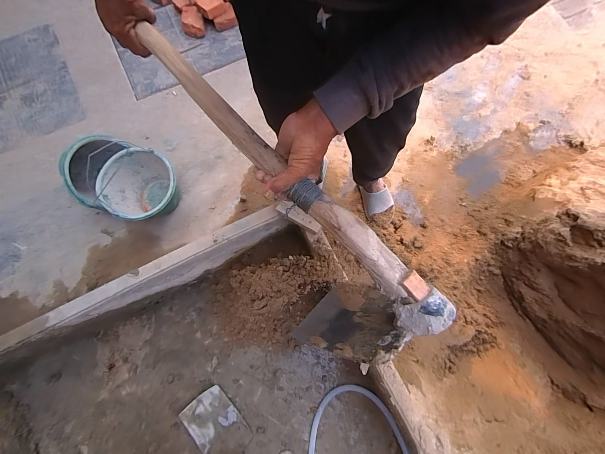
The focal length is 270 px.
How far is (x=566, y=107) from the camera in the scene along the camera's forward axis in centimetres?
117.3

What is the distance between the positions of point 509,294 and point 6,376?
5.631ft

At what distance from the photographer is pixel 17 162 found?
1.15 m

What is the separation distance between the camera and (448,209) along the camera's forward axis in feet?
3.61

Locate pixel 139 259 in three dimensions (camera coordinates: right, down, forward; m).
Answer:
(-0.639, 0.127, 1.046)

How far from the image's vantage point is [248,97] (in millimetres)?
1195

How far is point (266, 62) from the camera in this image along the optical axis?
460mm

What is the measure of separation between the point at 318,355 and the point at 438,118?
1118 mm

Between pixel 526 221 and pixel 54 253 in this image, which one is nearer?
pixel 526 221

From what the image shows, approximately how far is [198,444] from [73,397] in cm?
47.2

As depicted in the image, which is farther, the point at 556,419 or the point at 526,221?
the point at 526,221

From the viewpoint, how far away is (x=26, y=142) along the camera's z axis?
1.17 meters

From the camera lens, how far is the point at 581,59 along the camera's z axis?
123.0cm

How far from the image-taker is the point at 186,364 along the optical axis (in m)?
0.97

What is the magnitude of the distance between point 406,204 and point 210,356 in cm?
95.7

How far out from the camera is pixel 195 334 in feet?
3.25

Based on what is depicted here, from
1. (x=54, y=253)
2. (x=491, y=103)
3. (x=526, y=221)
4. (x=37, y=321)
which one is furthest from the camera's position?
(x=491, y=103)

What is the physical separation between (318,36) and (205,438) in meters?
1.17

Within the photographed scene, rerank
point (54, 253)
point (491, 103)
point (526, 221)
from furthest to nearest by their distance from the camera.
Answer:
point (491, 103) → point (54, 253) → point (526, 221)

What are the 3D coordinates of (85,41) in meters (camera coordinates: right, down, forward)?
(-1.020, -0.871, 1.256)

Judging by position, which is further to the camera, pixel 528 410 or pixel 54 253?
pixel 54 253

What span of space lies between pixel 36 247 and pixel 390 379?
137.4cm

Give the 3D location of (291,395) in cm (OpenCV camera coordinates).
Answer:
(-3.9, 59.7, 94.4)
